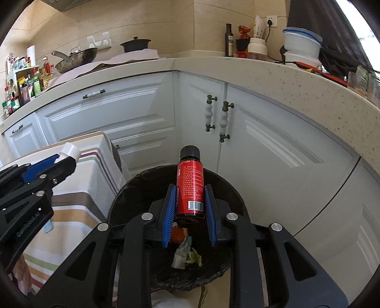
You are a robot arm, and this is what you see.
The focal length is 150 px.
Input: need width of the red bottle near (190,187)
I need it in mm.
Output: 23 mm.
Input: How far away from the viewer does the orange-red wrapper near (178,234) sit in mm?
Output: 343 mm.
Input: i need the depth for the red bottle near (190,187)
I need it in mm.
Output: 113 mm.
